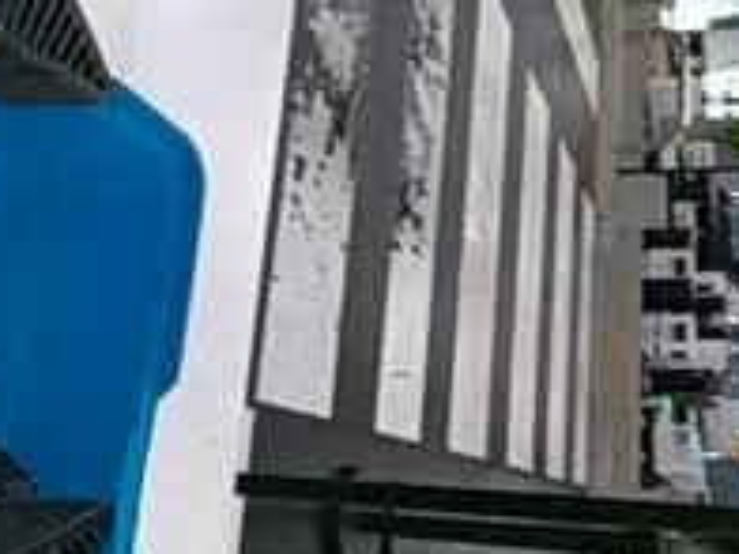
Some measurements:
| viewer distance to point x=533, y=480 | 463.9cm |
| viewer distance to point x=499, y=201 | 404.6cm |
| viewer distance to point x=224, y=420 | 55.4cm |
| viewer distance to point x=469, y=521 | 231.9cm |
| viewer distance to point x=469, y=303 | 354.7cm |
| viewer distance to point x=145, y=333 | 37.8cm |
